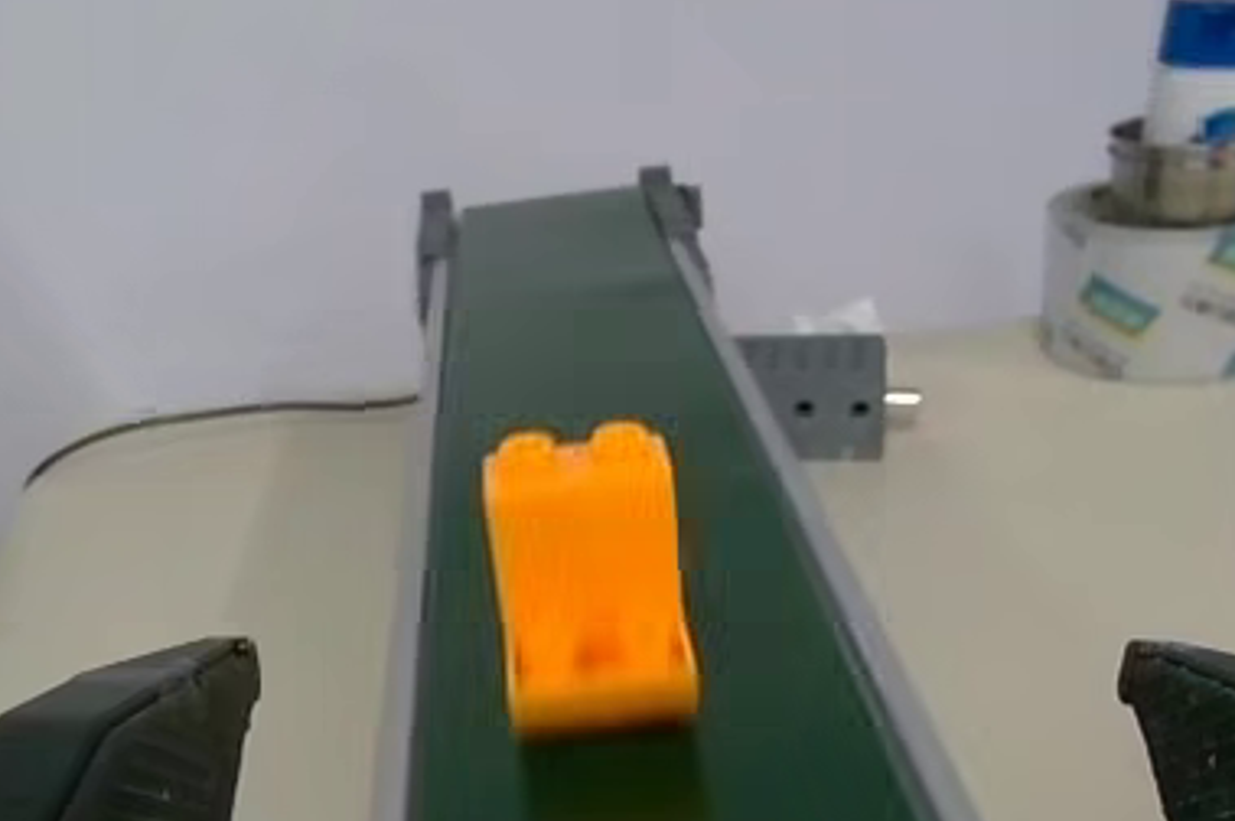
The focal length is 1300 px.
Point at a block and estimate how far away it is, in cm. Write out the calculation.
Position in the image: (594, 584)
Opposite edges: (574, 441), (605, 726)
Span in pixels = sqrt((605 - 574)^2 + (726 - 441)^2) = 287 px
Actual span ≈ 4.6 cm
Distance = focal length * actual span / span in pixels = 1300 * 4.6 / 287 = 20.8 cm
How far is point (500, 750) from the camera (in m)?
0.207
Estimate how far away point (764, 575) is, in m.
0.249
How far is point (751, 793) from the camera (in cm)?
19.3
